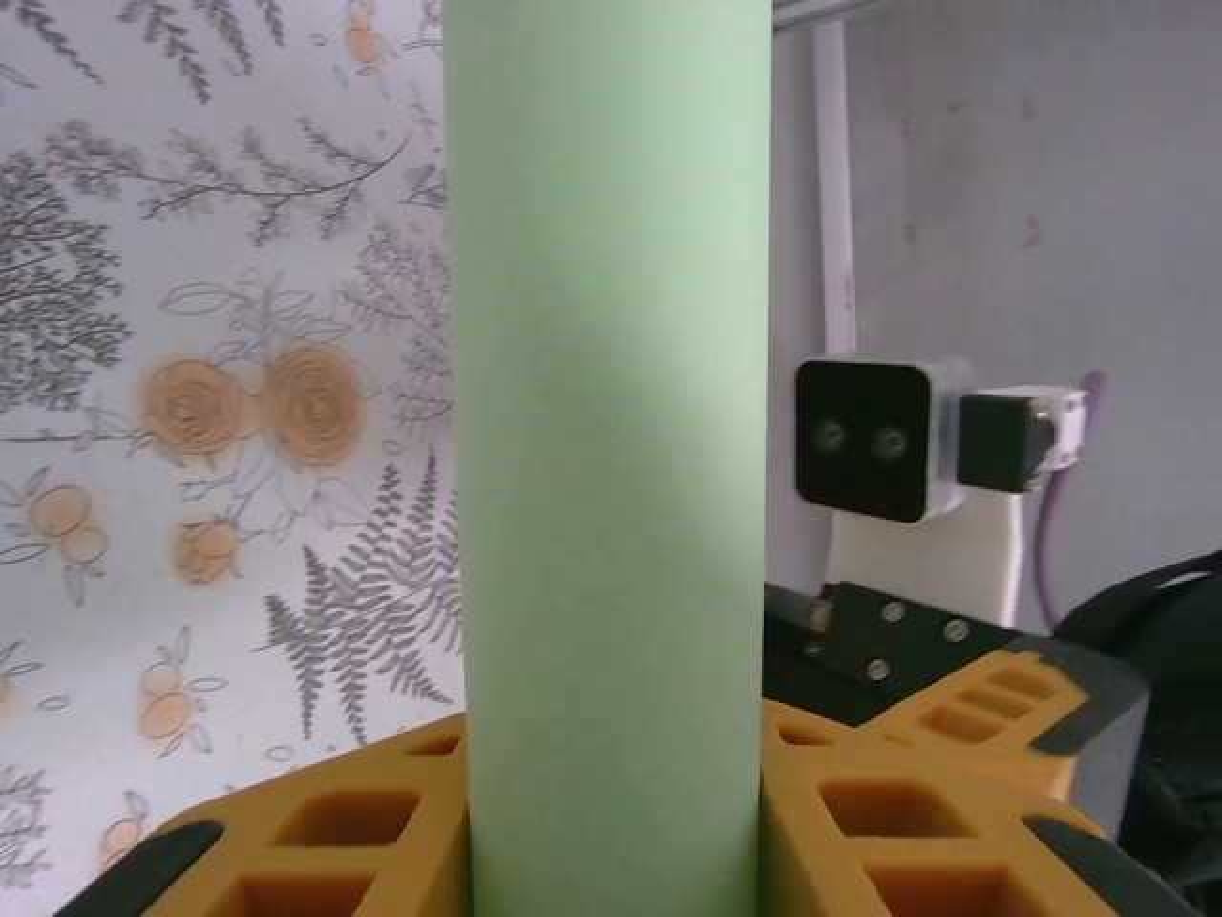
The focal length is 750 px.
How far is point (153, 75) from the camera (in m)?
0.198
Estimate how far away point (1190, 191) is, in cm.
55.6
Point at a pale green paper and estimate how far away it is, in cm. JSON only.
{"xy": [608, 119], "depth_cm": 5.2}
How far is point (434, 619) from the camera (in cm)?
29.0
